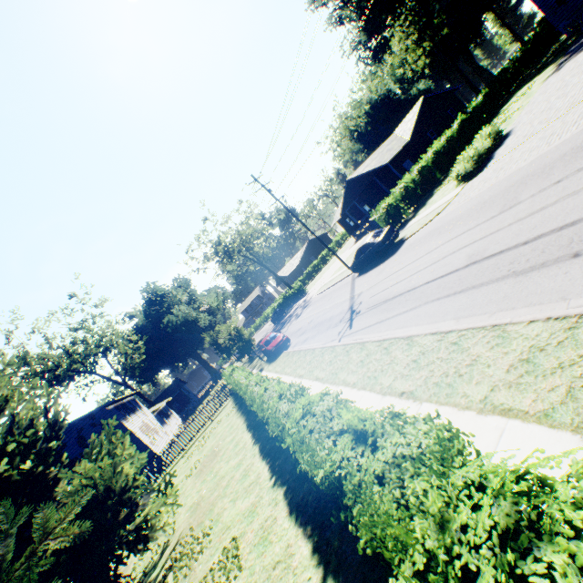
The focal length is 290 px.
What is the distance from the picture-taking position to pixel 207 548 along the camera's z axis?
28.1 feet

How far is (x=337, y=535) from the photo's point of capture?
5078 mm

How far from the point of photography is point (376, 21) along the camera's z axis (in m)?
43.2

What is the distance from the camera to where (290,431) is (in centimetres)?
531

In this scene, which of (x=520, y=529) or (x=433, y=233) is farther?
(x=433, y=233)

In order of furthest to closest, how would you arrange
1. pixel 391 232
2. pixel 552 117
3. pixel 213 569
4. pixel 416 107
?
pixel 416 107
pixel 391 232
pixel 552 117
pixel 213 569

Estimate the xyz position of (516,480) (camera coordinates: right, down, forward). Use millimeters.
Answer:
(1571, 1317, 2031)

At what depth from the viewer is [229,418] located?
20781 mm

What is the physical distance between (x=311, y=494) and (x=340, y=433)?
3385 millimetres

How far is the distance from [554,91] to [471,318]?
1864 cm

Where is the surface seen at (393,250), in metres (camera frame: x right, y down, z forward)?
(6.69, -2.73, 19.19)

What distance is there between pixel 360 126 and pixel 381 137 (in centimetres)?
580

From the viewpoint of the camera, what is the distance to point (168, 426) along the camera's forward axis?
38.1m

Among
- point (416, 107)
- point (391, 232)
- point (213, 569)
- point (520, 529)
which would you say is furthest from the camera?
point (416, 107)

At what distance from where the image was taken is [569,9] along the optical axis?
2211cm

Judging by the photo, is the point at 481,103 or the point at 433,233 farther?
the point at 481,103

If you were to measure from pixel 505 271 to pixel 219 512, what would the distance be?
11.3m

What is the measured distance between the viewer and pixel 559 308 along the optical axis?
4934 millimetres

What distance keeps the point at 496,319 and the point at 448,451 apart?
4.61 metres

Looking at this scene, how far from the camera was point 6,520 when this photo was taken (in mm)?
3578

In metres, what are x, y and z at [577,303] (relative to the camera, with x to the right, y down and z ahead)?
(4.63, 0.20, 4.73)

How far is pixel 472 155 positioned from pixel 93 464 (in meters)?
22.7

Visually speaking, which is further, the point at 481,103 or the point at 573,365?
the point at 481,103
